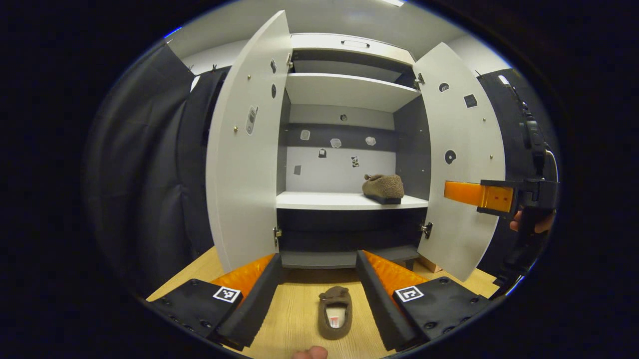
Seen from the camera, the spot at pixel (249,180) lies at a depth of 28.2 cm.
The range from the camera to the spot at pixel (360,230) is 76.4 cm.
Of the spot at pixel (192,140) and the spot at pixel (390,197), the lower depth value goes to the spot at pixel (390,197).
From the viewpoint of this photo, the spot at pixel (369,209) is 47.3 cm away.
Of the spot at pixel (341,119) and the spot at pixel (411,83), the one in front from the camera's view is the spot at pixel (411,83).
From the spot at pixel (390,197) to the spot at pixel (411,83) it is 57.9 cm.
